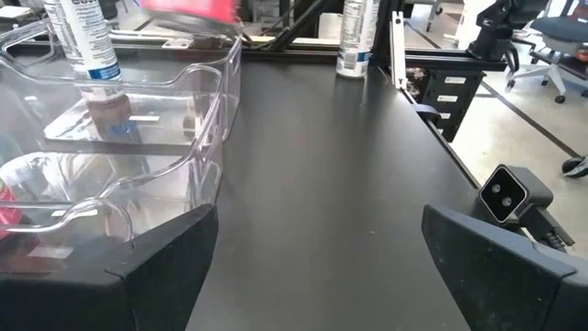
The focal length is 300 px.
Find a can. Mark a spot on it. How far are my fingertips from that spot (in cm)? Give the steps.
Where the fingertips would meet: at (324, 220), depth: about 11.0 cm
Can: at (360, 36), depth: about 52.3 cm
Ahead = object depth - fingertip depth = 52.3 - 11.0 = 41.3 cm
Right of the fingertips: about 10.3 cm
Down from the fingertips: about -25.2 cm
Total distance = sqrt(ahead^2 + right^2 + down^2) = sqrt(41.3^2 + 10.3^2 + (-25.2)^2) = 49.5 cm
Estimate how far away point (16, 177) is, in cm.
31.3
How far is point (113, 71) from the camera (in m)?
0.43
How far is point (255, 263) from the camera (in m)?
0.25
